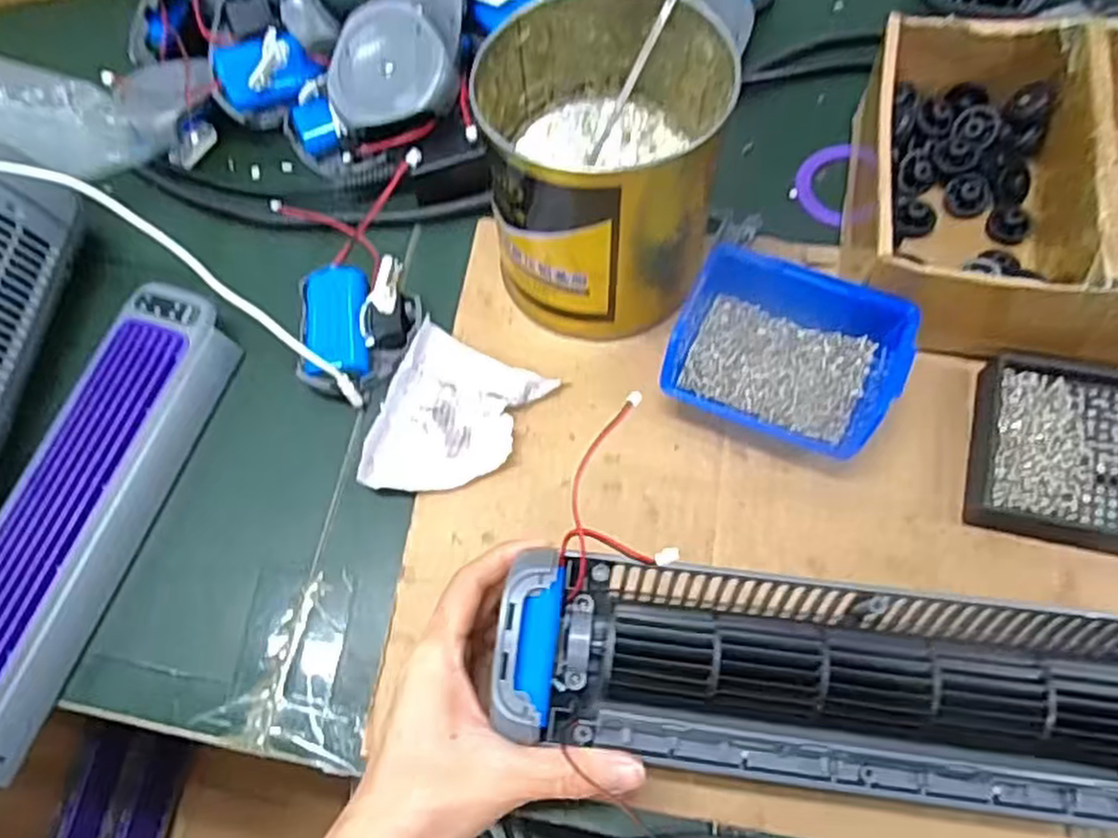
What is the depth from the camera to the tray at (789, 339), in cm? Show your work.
Edge pixels: (676, 320), (902, 394)
Real span across the line of sight ≈ 12.7 cm
Span in the image = √((902 - 676)² + (394 - 320)²) = 238 px
Focal length ≈ 760 px
Distance = focal length × real span / span in the image = 760 × 12.7 / 238 = 40.6 cm
